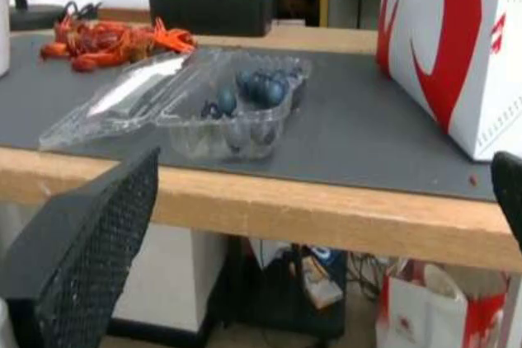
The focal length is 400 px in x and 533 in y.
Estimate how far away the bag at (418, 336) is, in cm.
98.2
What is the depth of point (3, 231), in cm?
121.1
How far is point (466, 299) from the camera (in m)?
0.962
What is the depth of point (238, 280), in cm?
129.0
